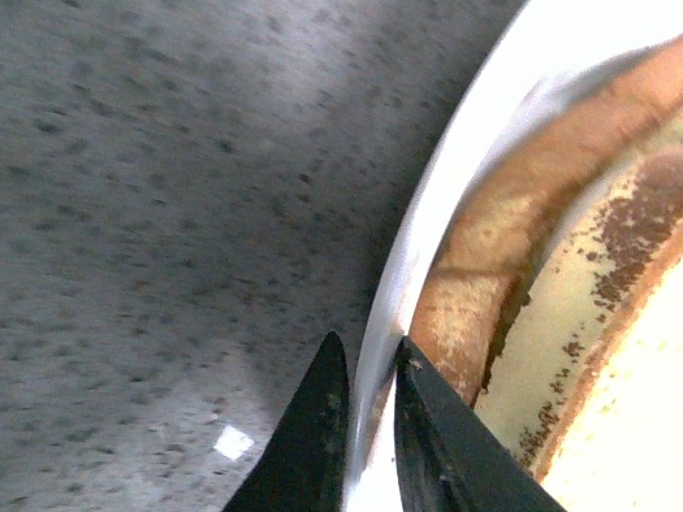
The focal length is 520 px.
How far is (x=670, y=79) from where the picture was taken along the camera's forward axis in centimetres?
12.4

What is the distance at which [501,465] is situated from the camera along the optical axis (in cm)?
6.7

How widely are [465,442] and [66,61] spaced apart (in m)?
0.072

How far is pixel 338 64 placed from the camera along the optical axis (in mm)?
93

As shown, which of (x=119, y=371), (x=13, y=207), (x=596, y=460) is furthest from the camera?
(x=596, y=460)

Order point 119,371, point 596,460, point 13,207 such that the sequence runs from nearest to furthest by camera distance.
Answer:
1. point 13,207
2. point 119,371
3. point 596,460

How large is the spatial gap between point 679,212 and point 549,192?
26mm

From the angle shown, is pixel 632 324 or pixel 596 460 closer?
pixel 632 324

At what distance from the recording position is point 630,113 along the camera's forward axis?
0.119 m

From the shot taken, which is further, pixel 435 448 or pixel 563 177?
pixel 563 177

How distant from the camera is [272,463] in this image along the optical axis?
2.62 inches

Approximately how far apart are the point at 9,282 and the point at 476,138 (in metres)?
0.075

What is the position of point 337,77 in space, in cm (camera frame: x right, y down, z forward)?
(-0.1, -3.2, 9.4)

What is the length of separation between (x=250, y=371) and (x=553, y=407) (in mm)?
58

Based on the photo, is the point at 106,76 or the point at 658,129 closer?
the point at 106,76

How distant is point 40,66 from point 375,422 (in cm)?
7.9

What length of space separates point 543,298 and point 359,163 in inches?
1.73

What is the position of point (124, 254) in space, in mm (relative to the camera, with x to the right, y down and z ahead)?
(-34, 0, 79)

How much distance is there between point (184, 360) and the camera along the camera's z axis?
0.312 ft

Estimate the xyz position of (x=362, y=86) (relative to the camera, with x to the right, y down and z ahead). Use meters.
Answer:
(0.004, -0.032, 0.098)

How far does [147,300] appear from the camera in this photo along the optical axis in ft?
0.279

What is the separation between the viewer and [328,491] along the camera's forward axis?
63 millimetres

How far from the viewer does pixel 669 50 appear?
0.412 feet
